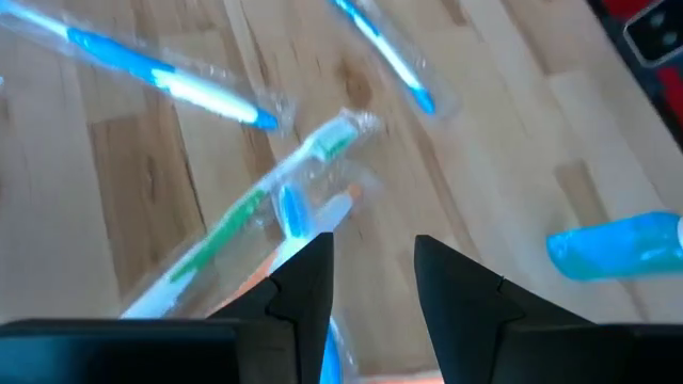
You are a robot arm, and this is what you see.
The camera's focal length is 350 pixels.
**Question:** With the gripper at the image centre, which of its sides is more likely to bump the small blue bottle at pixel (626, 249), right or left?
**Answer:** right

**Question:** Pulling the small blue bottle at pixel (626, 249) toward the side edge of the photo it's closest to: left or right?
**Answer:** right

